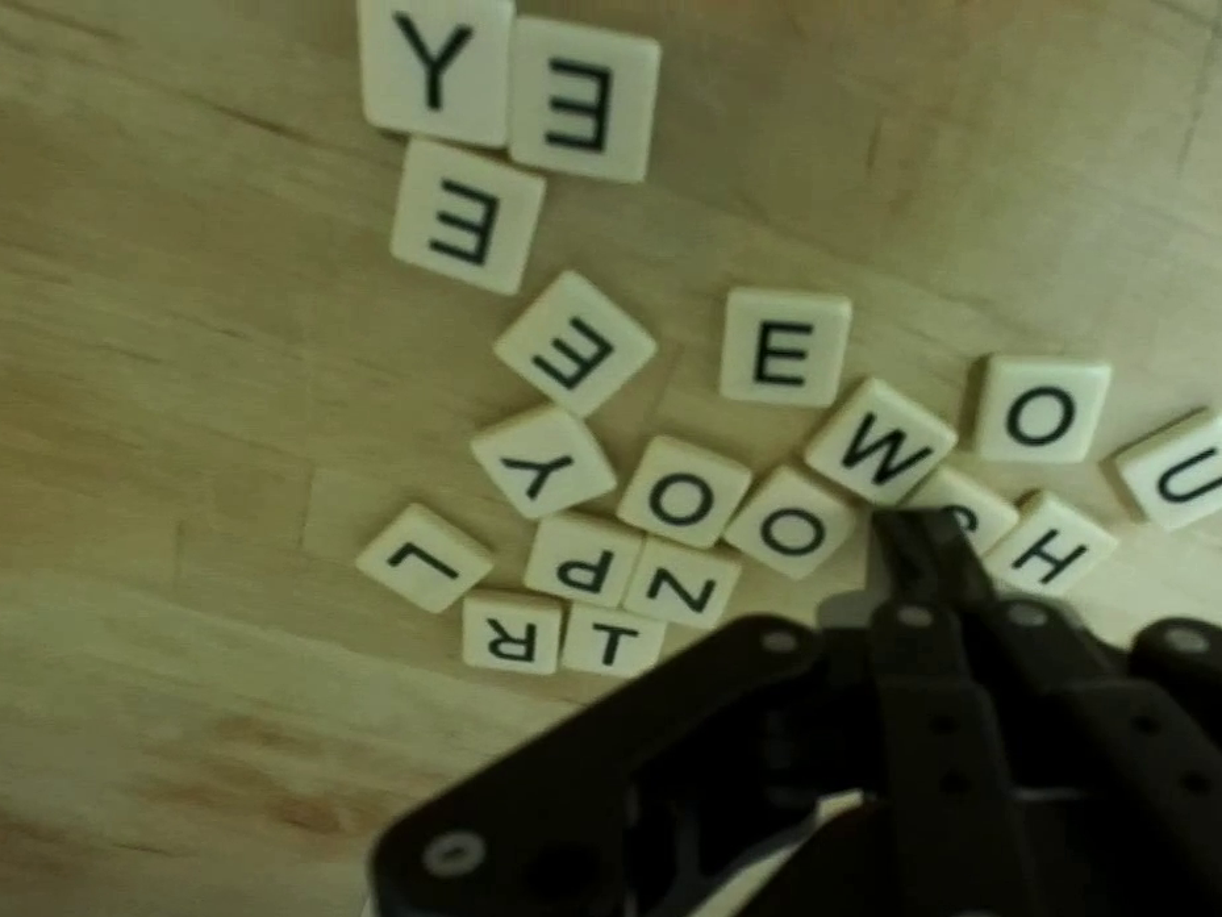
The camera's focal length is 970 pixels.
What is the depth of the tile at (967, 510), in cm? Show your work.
True span ~ 1.8 cm
Opposite edges: (923, 481), (1004, 535)
Apparent span = sqrt((1004 - 923)**2 + (535 - 481)**2) = 97 px
Distance = focal length * true span / apparent span = 970 * 1.8 / 97 = 18.0 cm
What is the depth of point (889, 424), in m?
0.156
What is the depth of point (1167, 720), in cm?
9.7
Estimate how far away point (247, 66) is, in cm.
12.7
